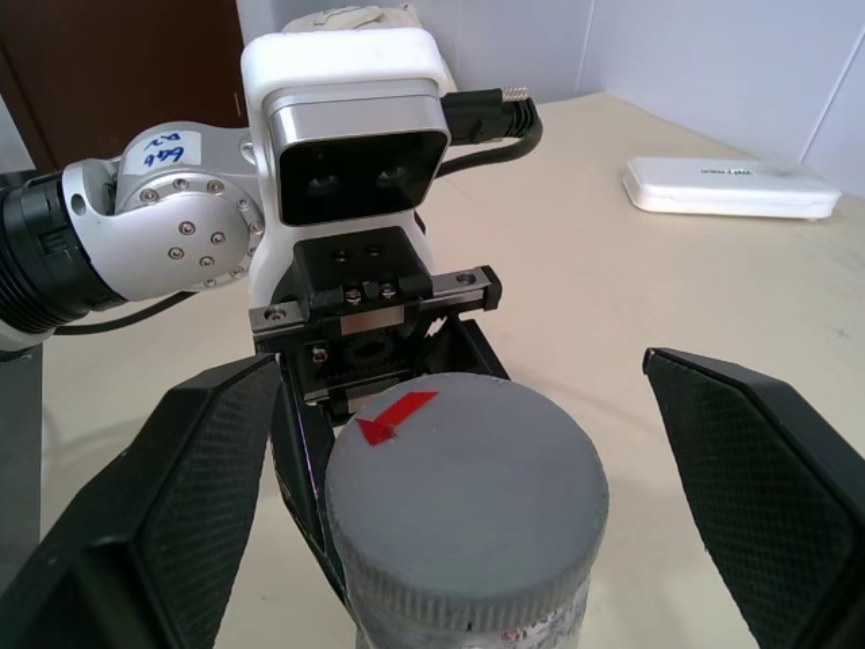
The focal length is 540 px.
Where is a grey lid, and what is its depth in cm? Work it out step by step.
Location: (466, 495)
Edge pixels: (326, 511), (607, 511)
Size in pixels = 607 − 326 = 281 px
Real size ≈ 4.5 cm
Distance from the camera = focal length × real size / size in pixels = 540 × 4.5 / 281 = 8.6 cm
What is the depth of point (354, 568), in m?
0.081
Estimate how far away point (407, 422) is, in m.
0.097
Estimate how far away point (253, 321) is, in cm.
15.0
